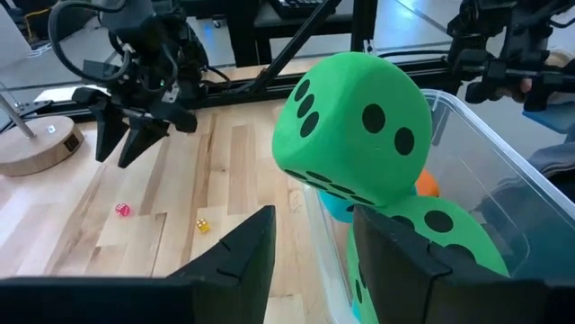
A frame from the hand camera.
Sweeping your eyes across the image from right to left, which do you reach first, the foam dice located at (352, 142) or the tiny yellow die located at (202, 224)? -> the foam dice
Would the tiny yellow die located at (202, 224) need a longer hook than the foam dice located at (352, 142) to pull it in to the camera? -> yes
Seen from the camera, does reaching the tiny yellow die located at (202, 224) from its right put the hand between the foam dice located at (352, 142) and the tiny yellow die located at (202, 224)? -> yes
